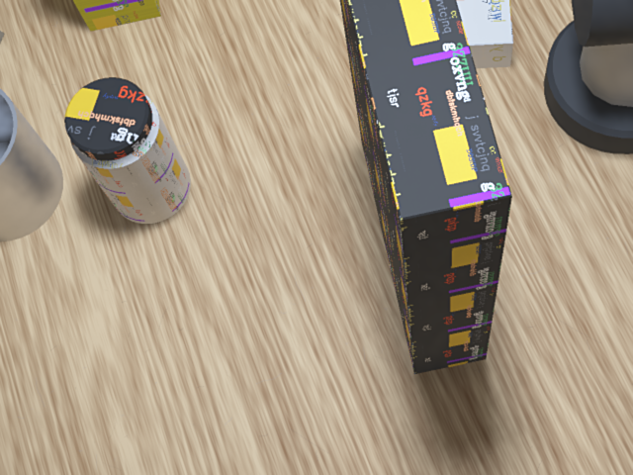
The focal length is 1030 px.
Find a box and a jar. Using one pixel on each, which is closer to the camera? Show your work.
Box: pixel (430, 172), depth ≈ 48.2 cm
Jar: pixel (128, 149), depth ≈ 70.1 cm
Depths: 48.2 < 70.1
Closer: box
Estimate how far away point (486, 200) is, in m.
0.474
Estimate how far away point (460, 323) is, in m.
0.645
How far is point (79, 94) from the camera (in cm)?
71.4
